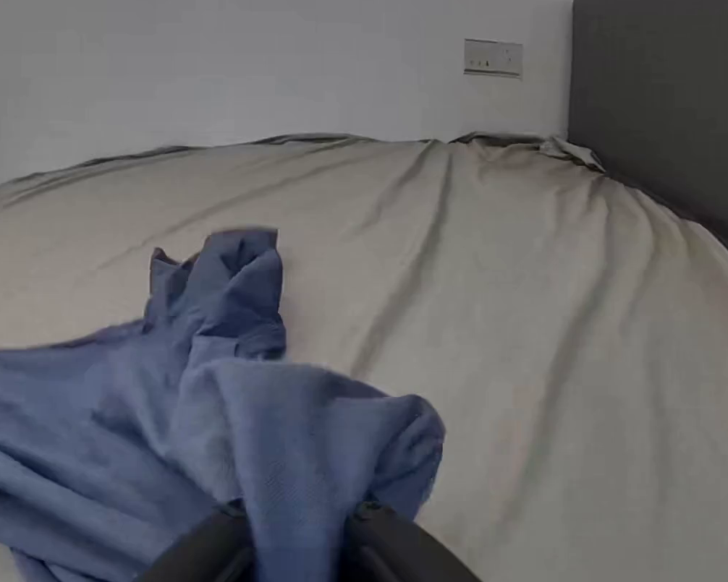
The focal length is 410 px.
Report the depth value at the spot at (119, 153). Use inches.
roughly 43.9 in
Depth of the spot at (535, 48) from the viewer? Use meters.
roughly 1.033 m
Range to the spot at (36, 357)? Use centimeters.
roughly 26.5 cm
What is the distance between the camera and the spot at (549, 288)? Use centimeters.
roughly 40.4 cm
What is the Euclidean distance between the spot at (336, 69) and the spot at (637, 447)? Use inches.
roughly 44.4 in
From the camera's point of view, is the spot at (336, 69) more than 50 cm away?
yes
